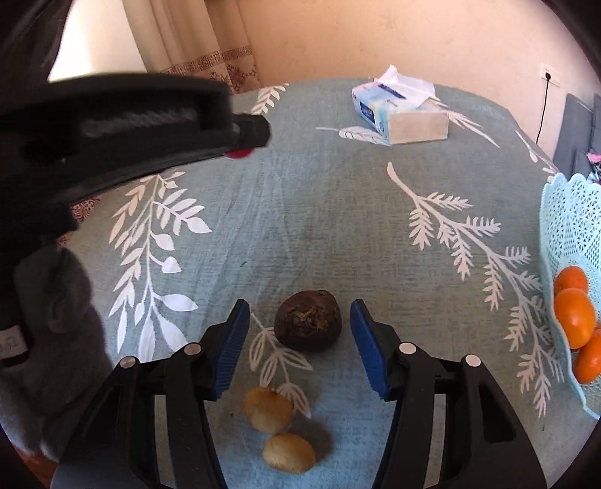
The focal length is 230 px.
The dark brown fruit near [307, 319] has a width of 3.9 centimetres.
The tissue box near [393, 116] lies at roughly 21.3 centimetres from the camera.
